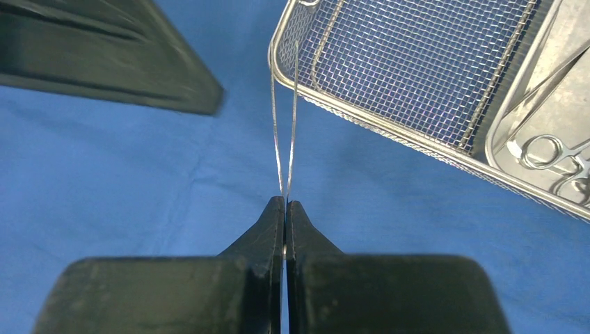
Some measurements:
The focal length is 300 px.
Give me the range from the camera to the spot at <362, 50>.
I'd estimate 28.2 centimeters.
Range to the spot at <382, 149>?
Its depth is about 27.9 centimeters.
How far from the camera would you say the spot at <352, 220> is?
About 28.2 centimeters from the camera.
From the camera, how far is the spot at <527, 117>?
Somewhere near 25.4 centimeters.
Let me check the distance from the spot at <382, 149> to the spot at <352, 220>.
My estimate is 7.2 centimeters.
